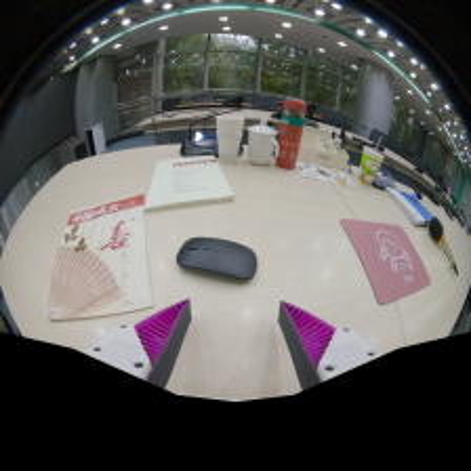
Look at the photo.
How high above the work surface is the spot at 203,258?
It's 0.017 m up.
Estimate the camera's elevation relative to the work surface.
The camera is at 0.212 m.
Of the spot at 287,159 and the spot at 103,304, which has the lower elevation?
It's the spot at 103,304.
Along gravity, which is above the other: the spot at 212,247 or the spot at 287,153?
The spot at 287,153 is higher.
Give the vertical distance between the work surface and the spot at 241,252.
Its height is 0.017 m.
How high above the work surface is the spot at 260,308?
Its height is 0.000 m.
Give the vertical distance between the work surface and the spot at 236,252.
Its height is 0.018 m.
